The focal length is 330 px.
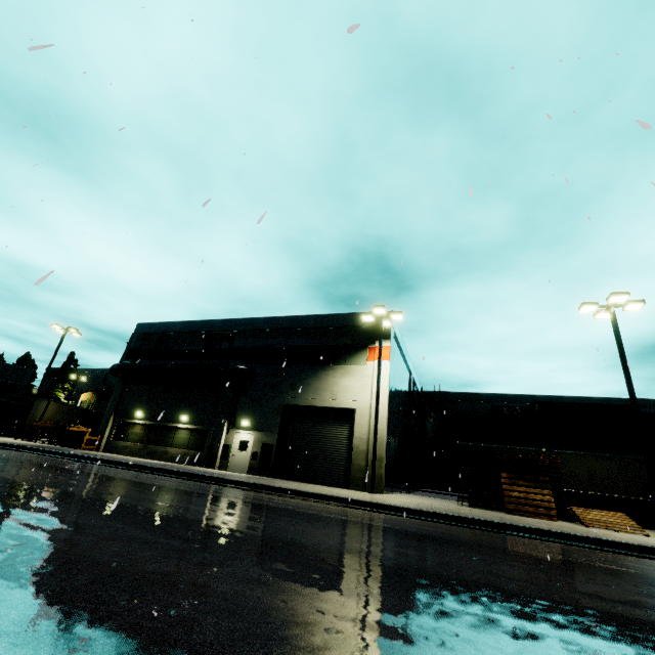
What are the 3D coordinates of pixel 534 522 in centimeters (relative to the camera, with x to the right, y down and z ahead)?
(772, 726, 1220)

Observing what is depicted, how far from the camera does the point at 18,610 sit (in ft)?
8.21

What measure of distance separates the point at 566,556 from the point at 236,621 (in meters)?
8.60

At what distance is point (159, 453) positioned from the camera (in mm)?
23562

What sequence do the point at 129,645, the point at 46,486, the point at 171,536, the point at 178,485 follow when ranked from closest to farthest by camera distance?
the point at 129,645
the point at 171,536
the point at 46,486
the point at 178,485

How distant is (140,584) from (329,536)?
4136 millimetres

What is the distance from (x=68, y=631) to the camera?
2312 millimetres

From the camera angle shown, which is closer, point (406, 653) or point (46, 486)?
point (406, 653)

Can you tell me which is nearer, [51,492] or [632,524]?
[51,492]

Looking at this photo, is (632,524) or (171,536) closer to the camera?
(171,536)

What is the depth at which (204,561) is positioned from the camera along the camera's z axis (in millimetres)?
4148

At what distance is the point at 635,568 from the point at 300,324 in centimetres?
1940

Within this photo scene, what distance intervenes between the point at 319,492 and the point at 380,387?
8303 mm

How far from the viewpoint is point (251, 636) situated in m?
2.56

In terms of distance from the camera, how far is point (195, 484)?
13.1 m

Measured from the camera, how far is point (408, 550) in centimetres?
625

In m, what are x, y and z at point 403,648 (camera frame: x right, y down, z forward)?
(0.62, 2.61, 2.67)

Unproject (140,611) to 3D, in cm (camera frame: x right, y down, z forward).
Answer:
(-155, 236, 272)

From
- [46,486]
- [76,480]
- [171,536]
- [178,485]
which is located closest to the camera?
[171,536]

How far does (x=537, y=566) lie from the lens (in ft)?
20.5

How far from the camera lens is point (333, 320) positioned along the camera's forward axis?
2288cm

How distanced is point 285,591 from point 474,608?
216 cm

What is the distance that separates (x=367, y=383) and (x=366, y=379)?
0.89 ft
